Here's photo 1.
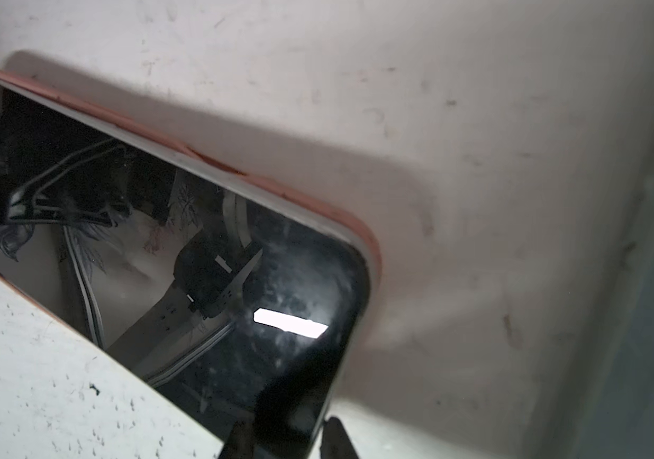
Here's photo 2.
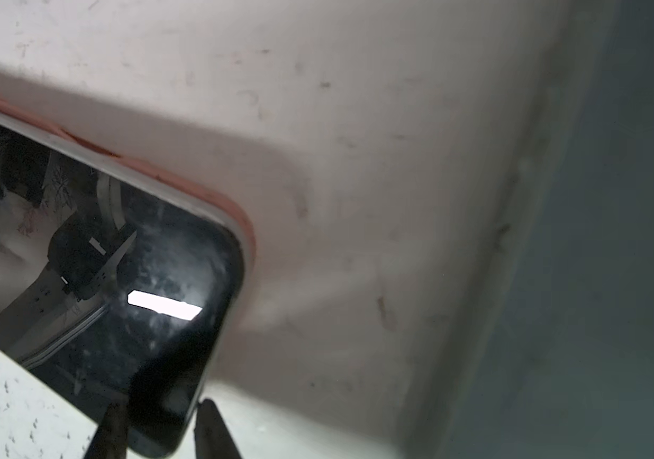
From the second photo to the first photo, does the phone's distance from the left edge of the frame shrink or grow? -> Grow.
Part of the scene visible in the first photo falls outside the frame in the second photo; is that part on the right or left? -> Left.
